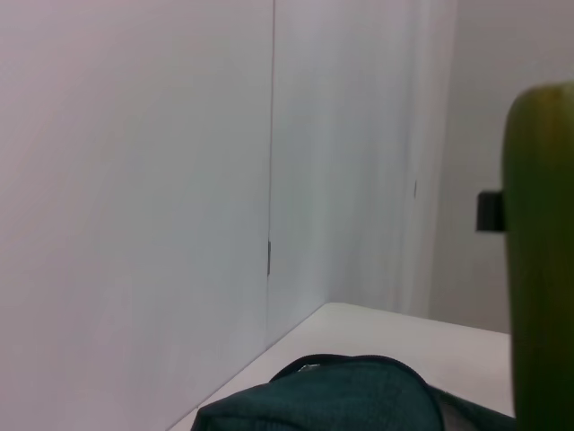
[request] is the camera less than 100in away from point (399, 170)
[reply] Yes
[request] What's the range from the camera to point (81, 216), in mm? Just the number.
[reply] 400
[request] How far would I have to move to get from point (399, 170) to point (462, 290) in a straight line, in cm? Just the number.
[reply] 75
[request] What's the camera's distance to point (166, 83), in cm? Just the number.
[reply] 47
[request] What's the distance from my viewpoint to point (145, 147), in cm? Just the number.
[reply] 45
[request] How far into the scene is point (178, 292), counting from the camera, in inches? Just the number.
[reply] 21
